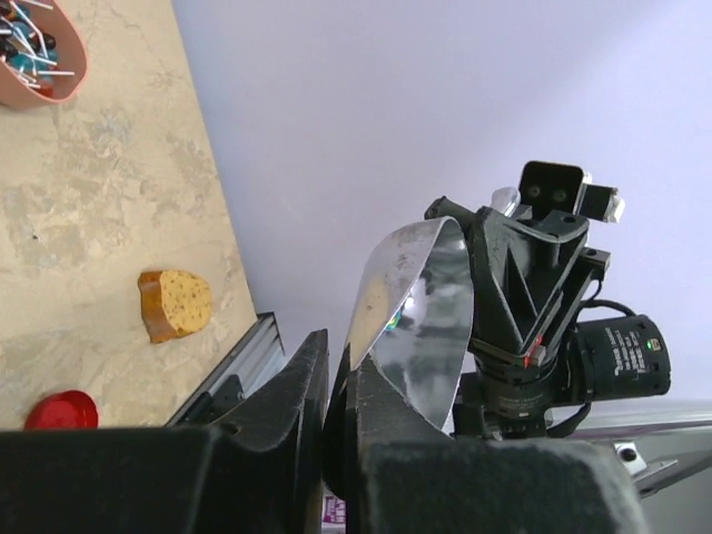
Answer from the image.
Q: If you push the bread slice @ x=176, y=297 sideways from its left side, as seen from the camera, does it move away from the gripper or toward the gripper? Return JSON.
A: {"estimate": "toward the gripper"}
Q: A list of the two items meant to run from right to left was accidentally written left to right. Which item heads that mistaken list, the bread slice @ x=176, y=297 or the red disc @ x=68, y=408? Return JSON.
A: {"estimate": "the red disc"}
